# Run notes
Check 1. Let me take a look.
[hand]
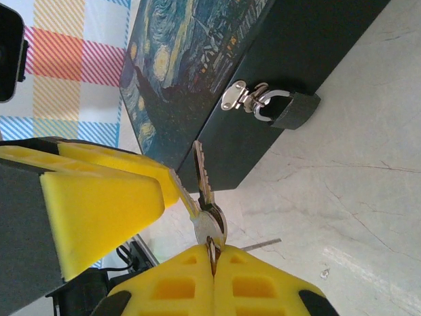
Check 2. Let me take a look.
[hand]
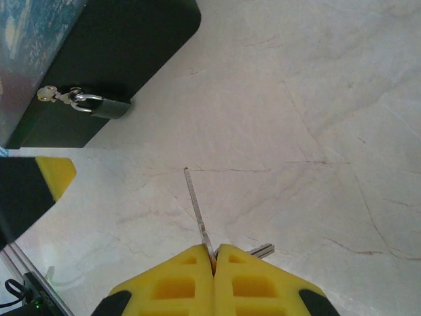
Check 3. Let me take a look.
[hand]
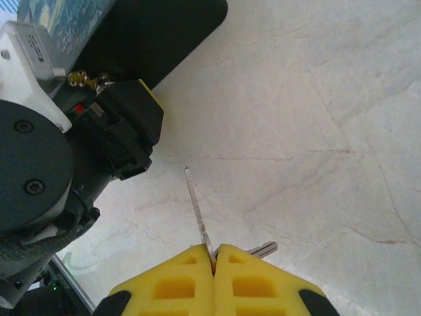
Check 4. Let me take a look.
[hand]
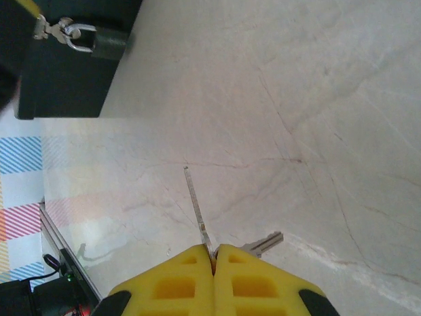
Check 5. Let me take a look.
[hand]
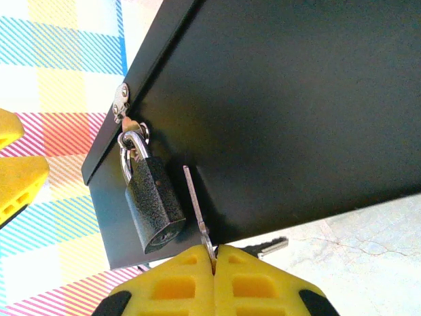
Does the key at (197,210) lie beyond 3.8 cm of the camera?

yes

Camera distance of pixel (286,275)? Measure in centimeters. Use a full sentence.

The depth of pixel (286,275) is 7.0 cm.

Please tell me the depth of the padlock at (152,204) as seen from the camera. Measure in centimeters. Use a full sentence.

In this image, the depth of the padlock at (152,204) is roughly 9.8 cm.

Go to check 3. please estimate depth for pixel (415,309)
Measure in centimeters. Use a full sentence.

The distance between the lens and pixel (415,309) is 13.5 cm.

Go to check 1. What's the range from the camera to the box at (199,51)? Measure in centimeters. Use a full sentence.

Relative to the camera, the box at (199,51) sits at a depth of 18.3 cm.

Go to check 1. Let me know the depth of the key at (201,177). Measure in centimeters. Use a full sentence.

The camera's distance to the key at (201,177) comes out to 9.9 cm.

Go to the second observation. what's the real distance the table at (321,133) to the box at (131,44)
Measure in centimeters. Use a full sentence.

The direct distance between the table at (321,133) and the box at (131,44) works out to 15.2 cm.

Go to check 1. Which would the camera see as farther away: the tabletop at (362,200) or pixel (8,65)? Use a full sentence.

Of the tabletop at (362,200) and pixel (8,65), the more remote from the camera is the tabletop at (362,200).

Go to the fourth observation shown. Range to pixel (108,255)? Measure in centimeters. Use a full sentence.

Relative to the camera, pixel (108,255) sits at a depth of 36.0 cm.

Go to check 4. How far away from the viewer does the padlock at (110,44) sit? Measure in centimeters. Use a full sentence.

The distance from the camera to the padlock at (110,44) is 24.3 cm.

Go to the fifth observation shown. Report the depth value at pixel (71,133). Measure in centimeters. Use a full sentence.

Pixel (71,133) lies at roughly 54.7 cm from the camera.

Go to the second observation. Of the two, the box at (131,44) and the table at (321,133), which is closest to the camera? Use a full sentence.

Between the box at (131,44) and the table at (321,133), the one that comes first in depth is the table.

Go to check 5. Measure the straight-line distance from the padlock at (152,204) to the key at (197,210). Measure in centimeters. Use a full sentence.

The distance of the padlock at (152,204) from the key at (197,210) is about 1.7 cm.

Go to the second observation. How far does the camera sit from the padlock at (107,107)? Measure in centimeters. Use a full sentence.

The depth of the padlock at (107,107) is 24.9 cm.

